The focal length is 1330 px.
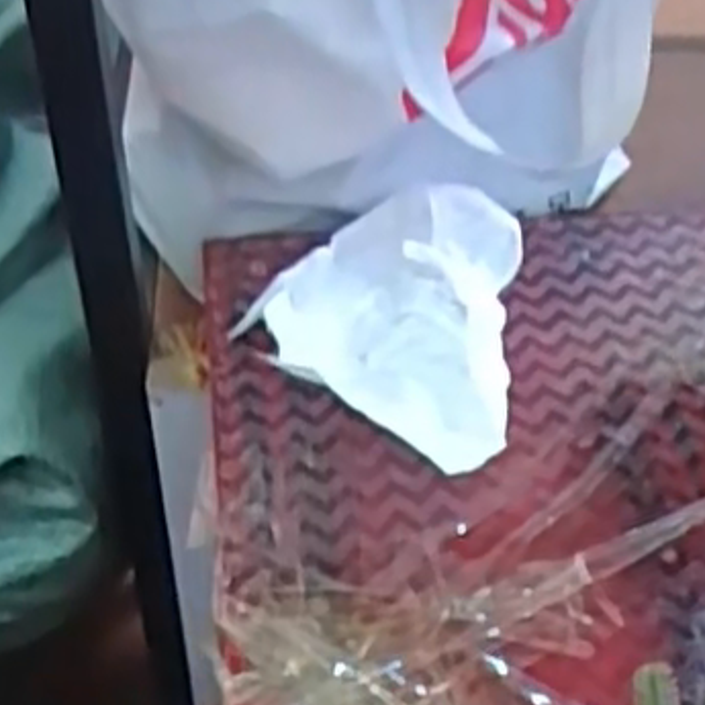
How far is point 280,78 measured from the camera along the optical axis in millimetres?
516

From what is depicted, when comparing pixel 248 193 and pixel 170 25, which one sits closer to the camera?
pixel 170 25

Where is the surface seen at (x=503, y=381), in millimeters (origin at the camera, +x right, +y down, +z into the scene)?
(62, 12, 540)

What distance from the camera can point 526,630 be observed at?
46.2 cm

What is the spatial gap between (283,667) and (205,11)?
0.739ft

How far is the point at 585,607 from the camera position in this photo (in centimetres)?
46.8

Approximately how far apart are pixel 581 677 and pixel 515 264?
0.678 feet

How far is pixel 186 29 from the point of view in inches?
18.75

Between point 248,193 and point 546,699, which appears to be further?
point 248,193

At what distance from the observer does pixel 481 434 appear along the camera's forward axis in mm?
521

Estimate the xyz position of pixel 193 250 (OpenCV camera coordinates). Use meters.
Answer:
(-0.079, -0.051, 0.663)

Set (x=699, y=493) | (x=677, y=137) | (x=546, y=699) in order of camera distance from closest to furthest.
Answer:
(x=546, y=699), (x=699, y=493), (x=677, y=137)

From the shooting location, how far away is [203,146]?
575mm

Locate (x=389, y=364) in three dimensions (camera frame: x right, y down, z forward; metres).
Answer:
(0.015, 0.005, 0.550)

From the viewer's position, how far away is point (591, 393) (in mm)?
545

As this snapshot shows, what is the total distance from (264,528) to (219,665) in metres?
0.061

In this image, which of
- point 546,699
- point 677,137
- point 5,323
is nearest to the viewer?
point 546,699

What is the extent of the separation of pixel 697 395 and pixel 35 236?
0.372m

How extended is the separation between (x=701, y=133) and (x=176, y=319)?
33.6cm

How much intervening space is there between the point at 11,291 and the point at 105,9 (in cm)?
26.4

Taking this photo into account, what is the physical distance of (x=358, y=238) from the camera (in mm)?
588

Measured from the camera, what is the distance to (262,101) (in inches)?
20.97

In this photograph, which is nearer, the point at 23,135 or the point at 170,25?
the point at 170,25
